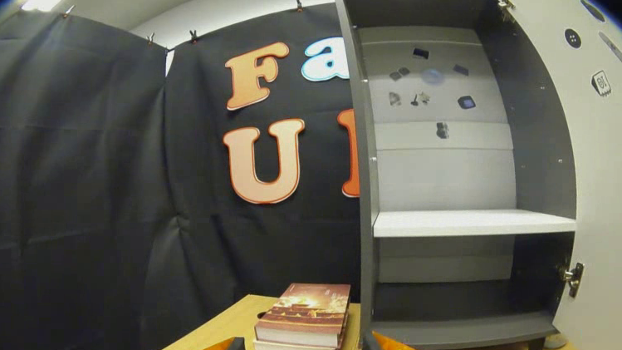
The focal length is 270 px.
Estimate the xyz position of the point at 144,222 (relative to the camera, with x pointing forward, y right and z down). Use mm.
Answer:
(839, -620, 176)

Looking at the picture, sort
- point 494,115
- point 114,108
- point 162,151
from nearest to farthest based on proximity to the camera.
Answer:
point 494,115, point 114,108, point 162,151

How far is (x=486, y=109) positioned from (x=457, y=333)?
0.602m

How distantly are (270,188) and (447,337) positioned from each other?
2.383 feet

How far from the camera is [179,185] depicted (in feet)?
3.206

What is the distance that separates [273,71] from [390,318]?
3.179 ft

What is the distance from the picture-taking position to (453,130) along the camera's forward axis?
59.6cm

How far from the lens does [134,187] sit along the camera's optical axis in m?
0.835

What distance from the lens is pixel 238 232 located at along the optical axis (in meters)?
0.937

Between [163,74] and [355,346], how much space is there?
1.426m

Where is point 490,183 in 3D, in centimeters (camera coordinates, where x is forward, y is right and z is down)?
(55.8, 44.7, 0.3)

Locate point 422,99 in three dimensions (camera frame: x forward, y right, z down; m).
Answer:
(0.633, 0.288, -0.235)

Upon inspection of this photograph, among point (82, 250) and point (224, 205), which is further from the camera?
point (224, 205)

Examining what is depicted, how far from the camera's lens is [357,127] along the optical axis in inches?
15.14

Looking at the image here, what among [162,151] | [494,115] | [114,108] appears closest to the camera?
[494,115]

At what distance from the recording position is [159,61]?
104.7cm

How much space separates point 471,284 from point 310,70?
35.74 inches

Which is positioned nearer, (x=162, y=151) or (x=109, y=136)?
(x=109, y=136)

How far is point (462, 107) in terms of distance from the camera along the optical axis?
1.961 ft

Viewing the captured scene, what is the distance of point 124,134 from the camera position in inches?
32.53

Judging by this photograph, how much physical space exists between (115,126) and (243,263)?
0.790m

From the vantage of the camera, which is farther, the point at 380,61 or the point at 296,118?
the point at 296,118

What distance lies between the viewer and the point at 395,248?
586mm
